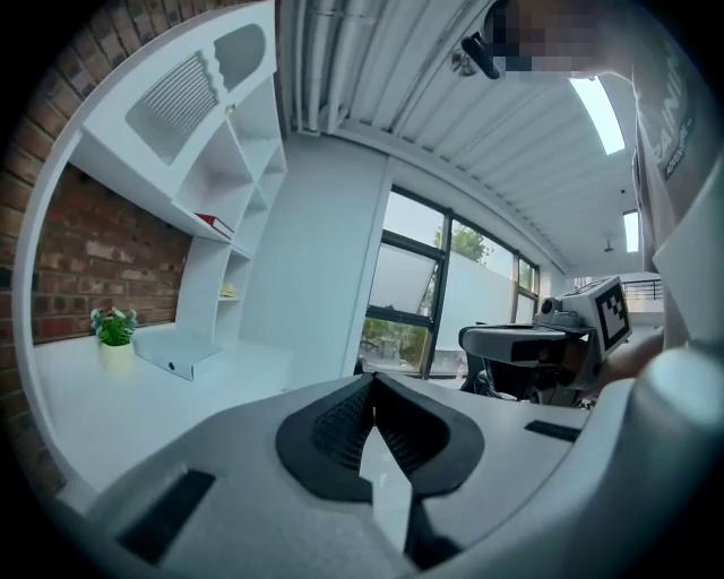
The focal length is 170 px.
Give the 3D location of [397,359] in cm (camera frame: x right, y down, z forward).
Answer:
(34.2, 81.1, 188.3)

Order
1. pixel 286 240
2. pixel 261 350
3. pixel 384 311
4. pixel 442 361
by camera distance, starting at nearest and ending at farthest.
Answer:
pixel 261 350
pixel 286 240
pixel 384 311
pixel 442 361

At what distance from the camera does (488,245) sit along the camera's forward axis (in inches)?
92.24

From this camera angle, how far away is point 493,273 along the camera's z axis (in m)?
2.35

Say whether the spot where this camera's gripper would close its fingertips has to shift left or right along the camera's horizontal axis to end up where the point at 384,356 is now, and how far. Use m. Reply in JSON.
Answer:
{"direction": "right", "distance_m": 0.172}

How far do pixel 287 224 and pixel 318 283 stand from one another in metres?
0.54

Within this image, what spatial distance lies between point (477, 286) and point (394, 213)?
1.57 metres

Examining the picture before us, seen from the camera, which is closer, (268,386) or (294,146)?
(268,386)

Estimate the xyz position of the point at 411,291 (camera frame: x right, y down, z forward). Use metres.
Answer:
(0.499, 0.025, 1.947)

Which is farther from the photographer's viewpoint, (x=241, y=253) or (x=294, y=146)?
(x=294, y=146)

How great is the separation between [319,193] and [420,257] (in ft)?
4.28

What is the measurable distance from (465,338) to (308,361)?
4.421ft

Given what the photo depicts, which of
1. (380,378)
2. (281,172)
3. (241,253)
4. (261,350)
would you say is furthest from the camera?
(281,172)

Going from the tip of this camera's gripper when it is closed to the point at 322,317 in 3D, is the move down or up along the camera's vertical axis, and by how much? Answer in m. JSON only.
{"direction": "down", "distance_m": 0.169}

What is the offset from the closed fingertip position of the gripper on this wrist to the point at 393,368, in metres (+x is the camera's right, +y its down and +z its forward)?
(0.282, 0.863, 1.757)

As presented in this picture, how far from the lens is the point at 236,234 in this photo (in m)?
0.86

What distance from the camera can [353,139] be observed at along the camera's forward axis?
141.7 cm

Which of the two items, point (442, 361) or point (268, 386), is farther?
point (442, 361)

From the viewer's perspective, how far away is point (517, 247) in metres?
2.43

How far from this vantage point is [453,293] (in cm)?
208.5

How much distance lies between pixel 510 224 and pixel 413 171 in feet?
5.79

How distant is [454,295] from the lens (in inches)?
82.28

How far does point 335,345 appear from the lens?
132.9 centimetres

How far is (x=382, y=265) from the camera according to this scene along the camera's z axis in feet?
6.08

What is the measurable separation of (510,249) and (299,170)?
3.40 metres

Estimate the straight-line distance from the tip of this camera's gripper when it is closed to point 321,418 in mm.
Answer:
57

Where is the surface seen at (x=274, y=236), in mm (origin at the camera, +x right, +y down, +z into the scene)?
(-740, -413, 1226)
